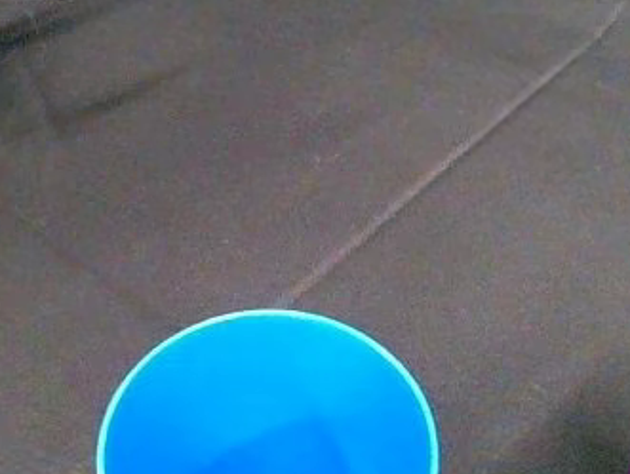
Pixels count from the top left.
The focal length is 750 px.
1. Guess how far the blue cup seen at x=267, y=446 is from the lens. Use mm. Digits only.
187
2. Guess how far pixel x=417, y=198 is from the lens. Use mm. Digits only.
314
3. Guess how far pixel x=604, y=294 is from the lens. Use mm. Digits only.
276
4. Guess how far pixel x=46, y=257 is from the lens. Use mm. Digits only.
291
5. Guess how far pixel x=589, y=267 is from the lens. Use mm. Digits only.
285
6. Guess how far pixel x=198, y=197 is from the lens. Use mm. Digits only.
316
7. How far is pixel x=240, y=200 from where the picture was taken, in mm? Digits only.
315
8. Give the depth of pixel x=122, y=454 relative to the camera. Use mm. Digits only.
157
